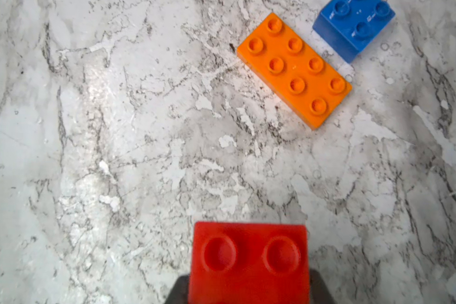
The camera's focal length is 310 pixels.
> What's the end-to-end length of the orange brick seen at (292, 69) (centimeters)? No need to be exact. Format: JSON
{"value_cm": 6}
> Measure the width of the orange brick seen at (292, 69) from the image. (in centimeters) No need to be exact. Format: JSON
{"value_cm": 3}
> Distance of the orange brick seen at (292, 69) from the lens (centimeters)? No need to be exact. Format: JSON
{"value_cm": 18}
